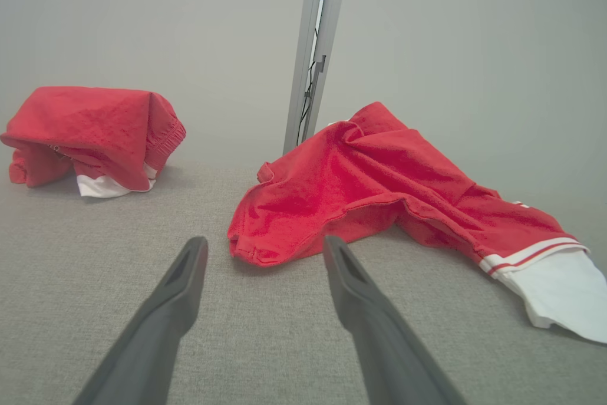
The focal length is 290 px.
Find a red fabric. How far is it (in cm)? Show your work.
Location: (98, 130)
Opposite edges: (1, 135), (181, 141)
Apparent size = √((181 - 1)² + (141 - 135)²) = 180 px
Actual size ≈ 16.7 cm
Distance = focal length × actual size / apparent size = 290 × 16.7 / 180 = 26.9 cm
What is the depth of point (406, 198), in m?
0.258
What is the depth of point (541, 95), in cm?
65.2
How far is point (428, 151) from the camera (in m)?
0.323
